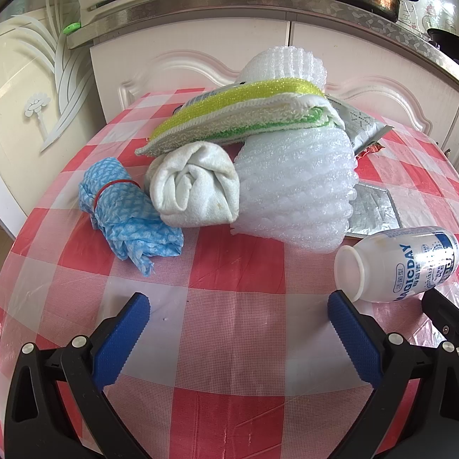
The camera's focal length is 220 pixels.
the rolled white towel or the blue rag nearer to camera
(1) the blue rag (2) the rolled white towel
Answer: 2
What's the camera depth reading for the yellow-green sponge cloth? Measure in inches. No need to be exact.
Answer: 4 inches
